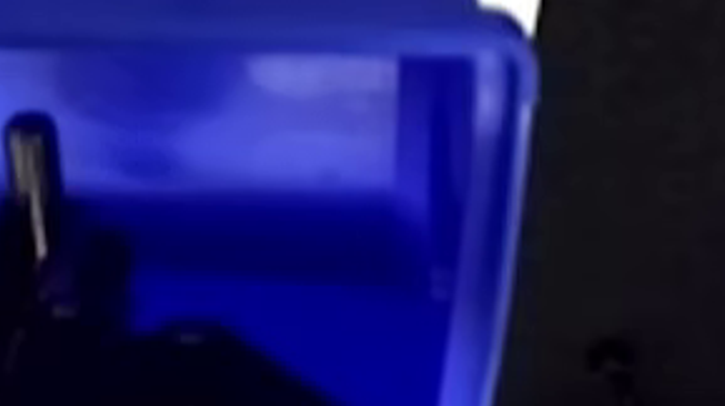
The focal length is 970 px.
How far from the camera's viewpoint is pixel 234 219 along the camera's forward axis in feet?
0.70

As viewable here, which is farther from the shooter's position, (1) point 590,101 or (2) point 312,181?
(1) point 590,101

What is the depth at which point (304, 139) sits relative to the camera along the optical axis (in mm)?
201

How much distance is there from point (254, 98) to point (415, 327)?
0.06m

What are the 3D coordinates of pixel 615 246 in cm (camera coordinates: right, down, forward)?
(35.0, 6.2, 129.4)

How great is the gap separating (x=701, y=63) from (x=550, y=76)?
0.644 feet

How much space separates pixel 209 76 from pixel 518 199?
0.09 m

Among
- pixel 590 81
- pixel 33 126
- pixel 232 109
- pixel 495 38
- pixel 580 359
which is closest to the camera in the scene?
pixel 495 38

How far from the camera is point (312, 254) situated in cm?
21.5

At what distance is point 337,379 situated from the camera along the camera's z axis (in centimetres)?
19.1

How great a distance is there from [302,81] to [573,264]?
116.3 centimetres

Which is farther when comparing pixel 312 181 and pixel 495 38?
pixel 312 181

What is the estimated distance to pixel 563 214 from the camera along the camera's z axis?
126.6cm

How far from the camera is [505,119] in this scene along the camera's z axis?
0.383 feet

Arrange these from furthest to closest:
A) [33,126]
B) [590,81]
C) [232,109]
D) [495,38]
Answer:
[590,81], [232,109], [33,126], [495,38]

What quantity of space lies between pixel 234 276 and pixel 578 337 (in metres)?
1.23

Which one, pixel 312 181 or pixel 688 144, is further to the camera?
pixel 688 144

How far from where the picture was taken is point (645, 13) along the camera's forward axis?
1.11 metres

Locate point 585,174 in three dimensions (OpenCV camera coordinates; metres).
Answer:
(0.292, -0.035, 1.232)

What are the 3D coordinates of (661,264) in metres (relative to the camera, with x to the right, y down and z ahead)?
(0.422, 0.089, 1.310)

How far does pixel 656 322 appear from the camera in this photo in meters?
1.37

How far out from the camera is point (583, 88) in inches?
45.85
